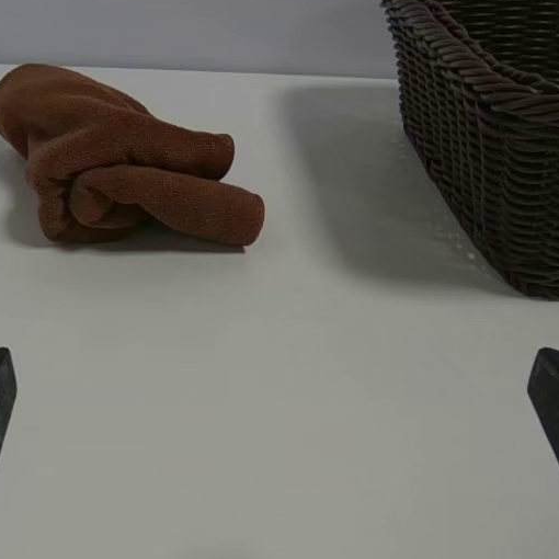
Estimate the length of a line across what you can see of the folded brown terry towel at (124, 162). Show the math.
Actual size ≈ 7.3 cm
Opposite edges: (90, 245), (147, 110)
Size in the image = √((147 − 90)² + (245 − 110)²) = 147 px
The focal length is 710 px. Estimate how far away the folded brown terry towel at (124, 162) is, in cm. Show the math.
Distance from the camera = focal length × actual size / size in the image = 710 × 7.3 / 147 = 35.3 cm
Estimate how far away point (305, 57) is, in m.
0.598
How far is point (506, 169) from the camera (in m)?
0.297
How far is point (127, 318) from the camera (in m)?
0.317
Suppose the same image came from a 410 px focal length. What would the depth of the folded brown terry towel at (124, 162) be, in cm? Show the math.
Distance from the camera = focal length × actual size / size in the image = 410 × 7.3 / 147 = 20.4 cm
